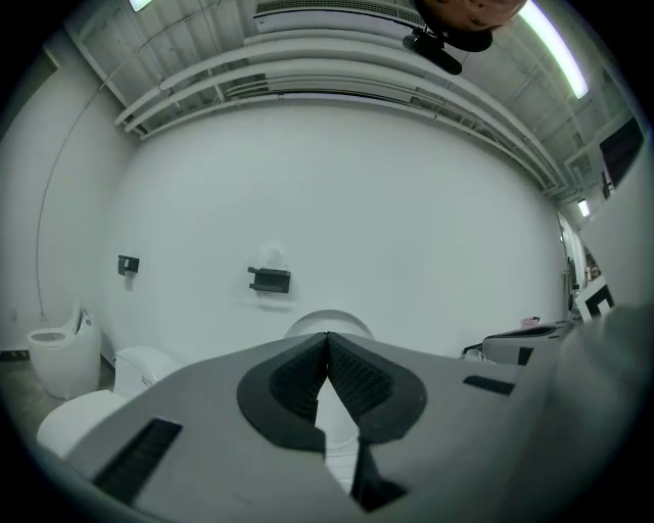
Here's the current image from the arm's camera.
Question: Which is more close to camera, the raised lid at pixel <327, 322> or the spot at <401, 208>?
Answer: the raised lid at pixel <327, 322>

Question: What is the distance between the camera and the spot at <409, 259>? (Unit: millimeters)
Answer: 725 millimeters

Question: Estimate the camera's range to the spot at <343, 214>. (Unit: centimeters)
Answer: 75.8 centimeters

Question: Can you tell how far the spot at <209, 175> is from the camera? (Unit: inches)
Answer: 31.0 inches

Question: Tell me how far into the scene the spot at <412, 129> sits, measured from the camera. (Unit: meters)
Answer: 0.939 meters

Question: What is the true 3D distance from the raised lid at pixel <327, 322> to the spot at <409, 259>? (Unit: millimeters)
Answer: 517 millimeters

